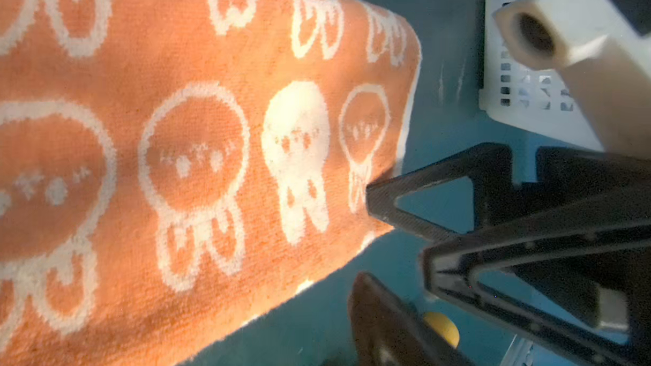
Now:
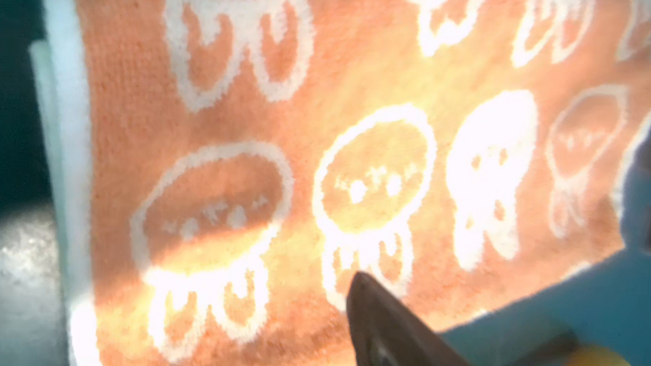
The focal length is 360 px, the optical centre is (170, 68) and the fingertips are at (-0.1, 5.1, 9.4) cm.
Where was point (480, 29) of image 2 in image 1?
[260, 19]
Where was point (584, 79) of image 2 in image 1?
[352, 76]
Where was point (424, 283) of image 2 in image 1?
[255, 258]
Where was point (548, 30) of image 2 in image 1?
[314, 29]
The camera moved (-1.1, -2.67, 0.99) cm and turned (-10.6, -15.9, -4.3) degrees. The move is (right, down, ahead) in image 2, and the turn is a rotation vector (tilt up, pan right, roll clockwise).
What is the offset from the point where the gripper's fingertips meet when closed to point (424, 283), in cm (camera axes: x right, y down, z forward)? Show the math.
Same point in image 1: (255, 258)
Lens distortion: small
With the camera's turn undone = (255, 258) rotated by (10.6, 15.9, 4.3) degrees = (346, 203)
Disparity in y = 203 - 283 = -80 px
Pixels from centre = 203 - 68 = 135 px
Depth = (focal length * move down - pixels from centre * move ahead) / disparity = (360 * (-2.67) - 135 * 0.99) / (-80) = (-961.2 - 133.65) / (-80) = -1094.85 / (-80) = 13.7 cm
Right of the camera: about 9.7 cm
Down from the camera: about 7.6 cm
From the fingertips = (right, down, depth) - fingertips = (9.7, 7.6, 13.7) - (-0.1, 5.1, 9.4) = (9.8, 2.5, 4.3) cm
Is that point where the fingertips would close? no
